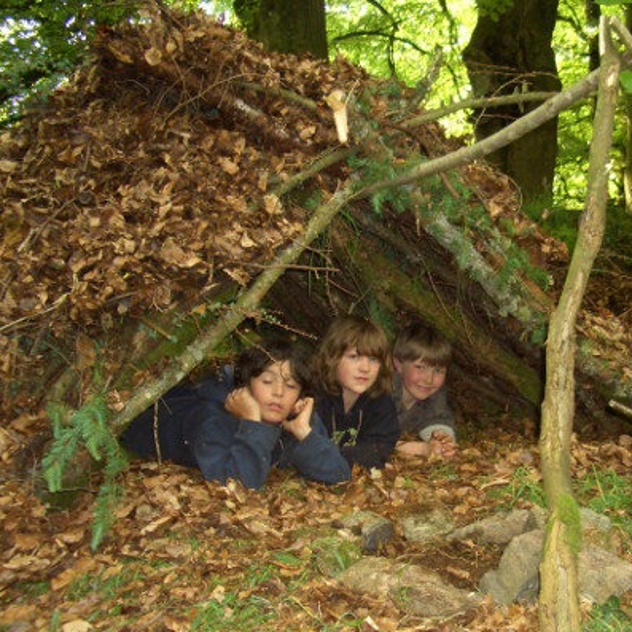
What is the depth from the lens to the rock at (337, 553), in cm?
300.6
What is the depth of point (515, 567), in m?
2.648
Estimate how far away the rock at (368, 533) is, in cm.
323.2
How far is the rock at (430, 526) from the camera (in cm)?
331.2
